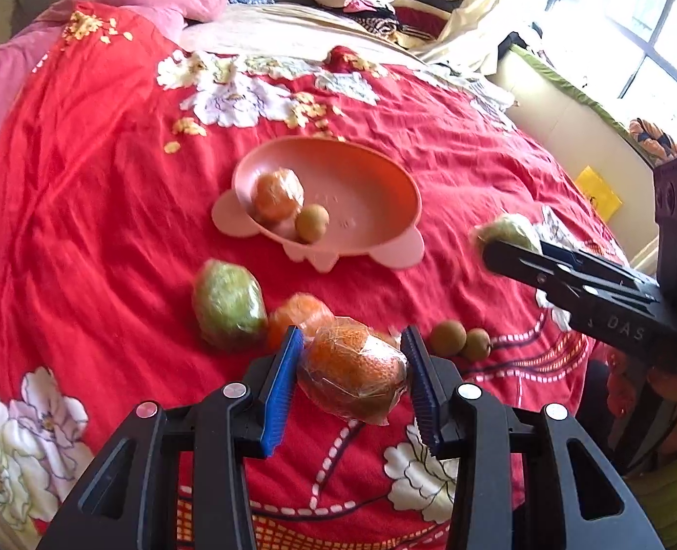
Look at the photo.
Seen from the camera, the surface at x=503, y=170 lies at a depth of 366 millimeters.
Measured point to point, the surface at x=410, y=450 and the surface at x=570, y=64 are 2313 millimeters apart.
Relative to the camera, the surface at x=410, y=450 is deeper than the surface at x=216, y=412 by 89 millimeters.
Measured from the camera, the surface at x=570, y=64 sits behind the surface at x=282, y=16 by 296 millimeters.
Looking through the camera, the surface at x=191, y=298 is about 164 millimeters away.
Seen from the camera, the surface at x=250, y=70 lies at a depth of 387 millimeters.
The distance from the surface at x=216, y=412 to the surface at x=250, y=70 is 496 millimeters.
